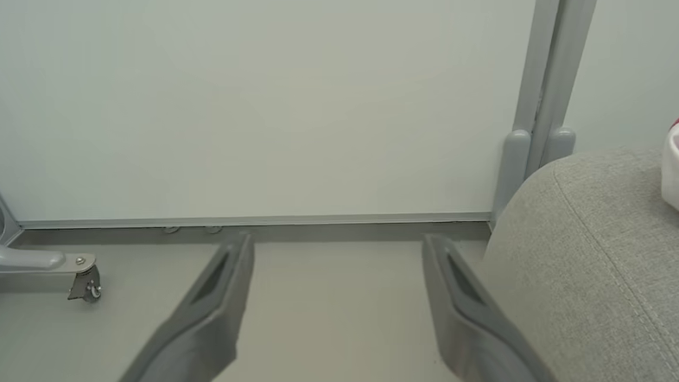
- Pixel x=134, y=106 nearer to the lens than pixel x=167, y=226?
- yes
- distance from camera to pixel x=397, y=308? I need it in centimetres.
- about 71.7 centimetres
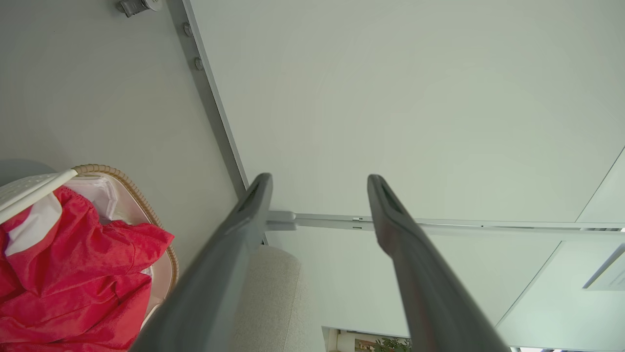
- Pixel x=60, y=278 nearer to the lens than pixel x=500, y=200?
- yes
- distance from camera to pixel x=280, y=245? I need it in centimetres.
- about 114.0 centimetres
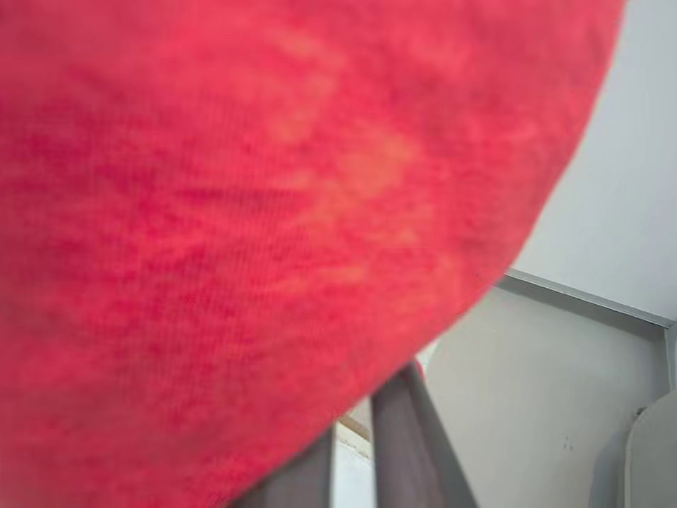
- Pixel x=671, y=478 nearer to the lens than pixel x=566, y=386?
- yes
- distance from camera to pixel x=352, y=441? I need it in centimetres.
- about 41.6 centimetres
